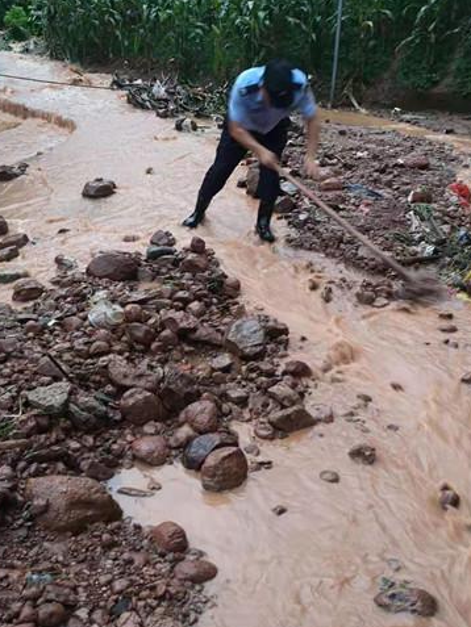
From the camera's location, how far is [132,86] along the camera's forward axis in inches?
372

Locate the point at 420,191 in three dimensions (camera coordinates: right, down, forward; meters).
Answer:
(1.45, -0.96, 5.23)

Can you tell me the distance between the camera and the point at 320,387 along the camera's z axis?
10.5 feet

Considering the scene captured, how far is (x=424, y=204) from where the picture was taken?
201 inches

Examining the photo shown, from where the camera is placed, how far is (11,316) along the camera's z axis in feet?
11.2

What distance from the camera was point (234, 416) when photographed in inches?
116

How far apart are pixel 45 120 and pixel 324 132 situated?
3788 millimetres

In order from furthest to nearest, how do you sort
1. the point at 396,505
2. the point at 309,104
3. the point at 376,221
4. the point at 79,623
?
the point at 376,221, the point at 309,104, the point at 396,505, the point at 79,623

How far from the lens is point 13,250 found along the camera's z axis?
14.6 ft

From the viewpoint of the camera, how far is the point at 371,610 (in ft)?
7.01

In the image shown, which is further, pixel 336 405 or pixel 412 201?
pixel 412 201

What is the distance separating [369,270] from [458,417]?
1471 mm

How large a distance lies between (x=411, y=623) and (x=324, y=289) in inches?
91.4

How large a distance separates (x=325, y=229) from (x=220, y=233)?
0.77 m

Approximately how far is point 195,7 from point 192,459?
31.5 ft

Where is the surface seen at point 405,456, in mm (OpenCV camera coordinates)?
(706, 593, 2812)

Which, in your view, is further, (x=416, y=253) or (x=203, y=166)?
(x=203, y=166)

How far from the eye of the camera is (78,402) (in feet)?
8.91

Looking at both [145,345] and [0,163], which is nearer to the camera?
[145,345]

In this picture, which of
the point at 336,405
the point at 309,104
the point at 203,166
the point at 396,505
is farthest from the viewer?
the point at 203,166

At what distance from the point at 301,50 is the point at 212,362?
7.93 meters

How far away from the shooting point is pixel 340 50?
9657mm

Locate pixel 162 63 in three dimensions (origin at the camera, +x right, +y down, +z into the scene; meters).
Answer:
(-1.24, -4.24, 11.18)
